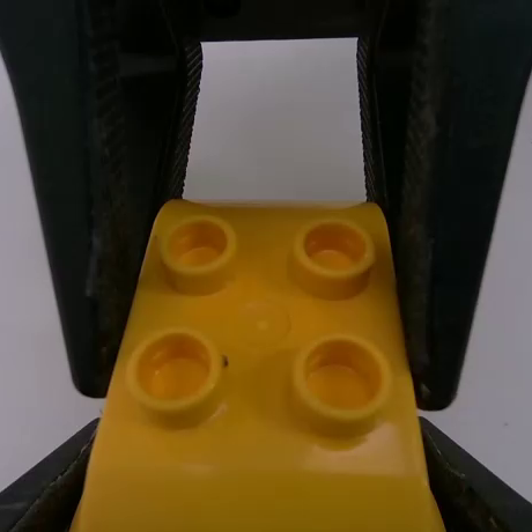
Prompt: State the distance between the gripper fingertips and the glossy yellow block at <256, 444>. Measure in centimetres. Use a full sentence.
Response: Measured from the fingertips, the glossy yellow block at <256, 444> is 4.4 centimetres away.

